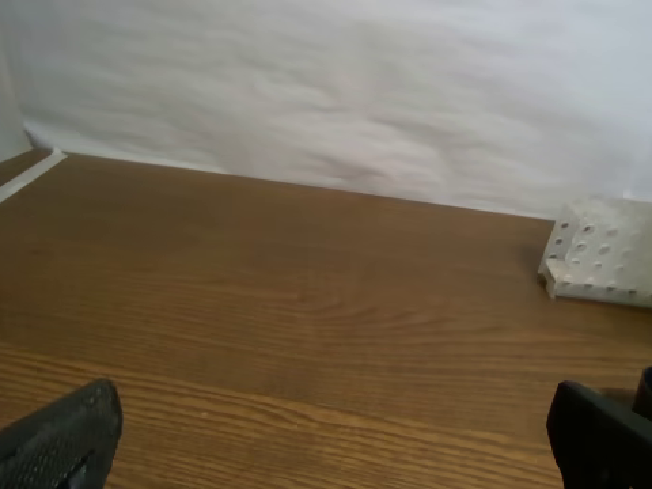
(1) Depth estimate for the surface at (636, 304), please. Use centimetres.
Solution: 44.6cm.
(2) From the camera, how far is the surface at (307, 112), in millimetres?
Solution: 595mm.
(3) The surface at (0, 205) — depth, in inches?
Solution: 20.9in.
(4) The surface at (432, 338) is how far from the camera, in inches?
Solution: 15.0in.
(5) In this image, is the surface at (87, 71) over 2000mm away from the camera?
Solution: Nope.
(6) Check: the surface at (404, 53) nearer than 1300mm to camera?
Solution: Yep.
